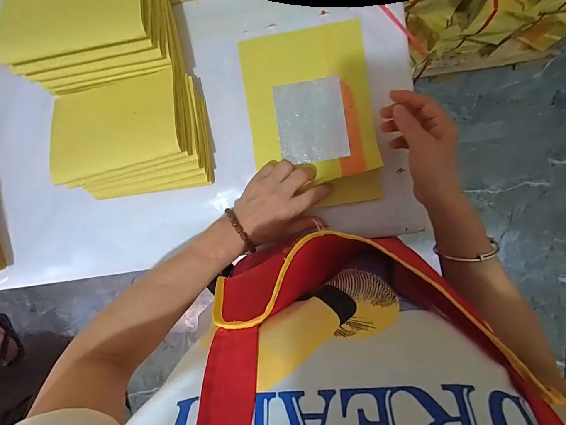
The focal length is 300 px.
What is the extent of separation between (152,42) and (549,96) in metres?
1.578

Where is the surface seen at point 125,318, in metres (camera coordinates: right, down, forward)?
(-0.162, 0.108, 0.303)

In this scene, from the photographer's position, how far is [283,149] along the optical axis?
1.275 ft

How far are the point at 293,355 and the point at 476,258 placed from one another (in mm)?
236

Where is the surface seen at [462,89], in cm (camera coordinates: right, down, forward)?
(75.8, -51.8, 124.7)

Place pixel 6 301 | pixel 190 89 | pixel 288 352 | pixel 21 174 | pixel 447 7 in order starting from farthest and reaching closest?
pixel 6 301
pixel 447 7
pixel 21 174
pixel 190 89
pixel 288 352

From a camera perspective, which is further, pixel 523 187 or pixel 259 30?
pixel 523 187

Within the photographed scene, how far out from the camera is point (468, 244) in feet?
0.970

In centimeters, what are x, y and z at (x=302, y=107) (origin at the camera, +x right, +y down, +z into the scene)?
(2.6, -13.7, 38.6)

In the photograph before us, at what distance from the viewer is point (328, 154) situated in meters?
0.386

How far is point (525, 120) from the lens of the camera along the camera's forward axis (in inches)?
46.51

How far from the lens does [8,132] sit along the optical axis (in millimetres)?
424

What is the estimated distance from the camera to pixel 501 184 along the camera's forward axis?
123.6cm

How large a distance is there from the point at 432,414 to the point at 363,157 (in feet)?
0.986

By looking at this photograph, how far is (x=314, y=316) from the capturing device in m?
0.166

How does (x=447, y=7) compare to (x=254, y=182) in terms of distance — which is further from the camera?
(x=447, y=7)

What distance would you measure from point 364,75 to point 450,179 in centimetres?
17.7

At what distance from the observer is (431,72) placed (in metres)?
1.154

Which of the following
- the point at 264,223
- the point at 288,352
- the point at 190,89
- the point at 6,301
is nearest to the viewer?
the point at 288,352

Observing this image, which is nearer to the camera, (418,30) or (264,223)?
(264,223)

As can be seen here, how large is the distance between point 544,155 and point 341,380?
150.1 centimetres

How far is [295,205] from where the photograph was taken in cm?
33.6

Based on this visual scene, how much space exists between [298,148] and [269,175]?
6.6 centimetres
